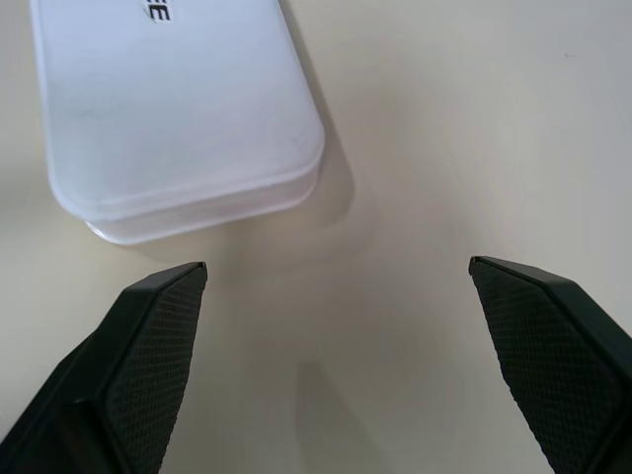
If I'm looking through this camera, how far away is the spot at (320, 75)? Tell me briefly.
Depth: 16.6 cm.
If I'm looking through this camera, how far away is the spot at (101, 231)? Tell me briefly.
Depth: 12.5 cm.
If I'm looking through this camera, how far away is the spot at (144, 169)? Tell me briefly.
Depth: 11.4 cm.
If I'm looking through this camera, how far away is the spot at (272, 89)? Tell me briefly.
Depth: 12.9 cm.
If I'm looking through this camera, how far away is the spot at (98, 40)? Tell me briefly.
Depth: 12.5 cm.
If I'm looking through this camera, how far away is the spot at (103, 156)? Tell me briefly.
Depth: 11.3 cm.
